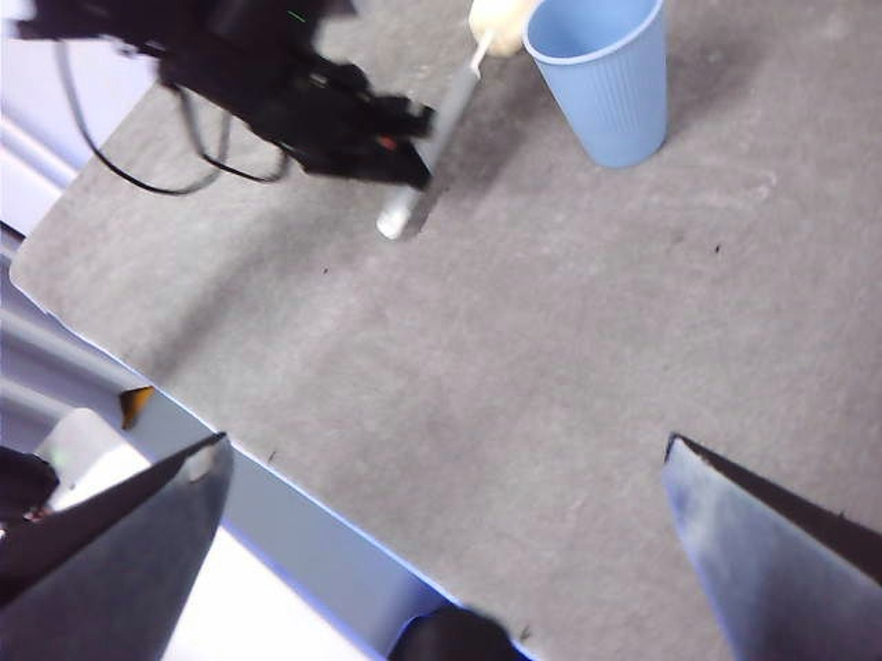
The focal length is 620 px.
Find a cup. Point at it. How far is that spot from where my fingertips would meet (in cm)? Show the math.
Where the fingertips would meet: at (451, 448), depth ≈ 13.4 cm
Cup: at (613, 88), depth ≈ 36.8 cm
Forward = object depth - fingertip depth = 36.8 - 13.4 = 23.4 cm
Right of the fingertips ≈ 9.6 cm
Down from the fingertips ≈ -16.7 cm
Distance = sqrt(forward^2 + right^2 + down^2) = sqrt(23.4^2 + 9.6^2 + (-16.7)^2) = 30.3 cm
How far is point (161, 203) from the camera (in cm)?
67.2
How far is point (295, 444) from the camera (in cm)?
44.9
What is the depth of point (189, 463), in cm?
11.1
